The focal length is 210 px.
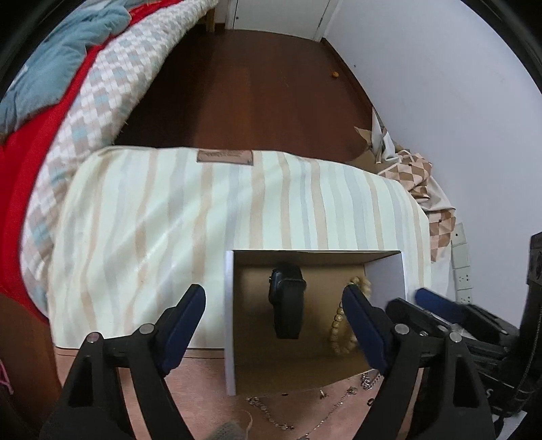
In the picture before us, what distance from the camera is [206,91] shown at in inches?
34.70

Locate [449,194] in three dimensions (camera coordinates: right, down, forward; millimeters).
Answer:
(731, -144, 621)

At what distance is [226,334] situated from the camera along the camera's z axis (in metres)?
0.135

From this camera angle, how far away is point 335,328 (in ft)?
0.720

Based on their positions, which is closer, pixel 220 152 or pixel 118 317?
pixel 118 317

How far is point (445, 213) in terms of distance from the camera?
1.828 ft

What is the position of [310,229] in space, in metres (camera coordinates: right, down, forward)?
(0.046, 0.001, 0.253)

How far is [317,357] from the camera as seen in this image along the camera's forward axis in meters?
0.207

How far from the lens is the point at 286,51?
119.0 cm

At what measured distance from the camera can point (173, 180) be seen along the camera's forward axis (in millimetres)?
228

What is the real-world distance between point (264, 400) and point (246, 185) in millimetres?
260

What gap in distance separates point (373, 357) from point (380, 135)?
2.702 feet

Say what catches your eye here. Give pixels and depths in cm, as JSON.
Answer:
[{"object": "pink cloth", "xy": [190, 382], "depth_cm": 16.9}]

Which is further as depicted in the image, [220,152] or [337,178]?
[337,178]

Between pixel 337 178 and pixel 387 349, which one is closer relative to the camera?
pixel 387 349

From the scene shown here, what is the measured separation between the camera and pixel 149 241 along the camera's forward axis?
0.202 metres

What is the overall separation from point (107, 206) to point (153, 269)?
112 mm

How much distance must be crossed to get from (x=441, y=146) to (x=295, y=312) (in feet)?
3.091
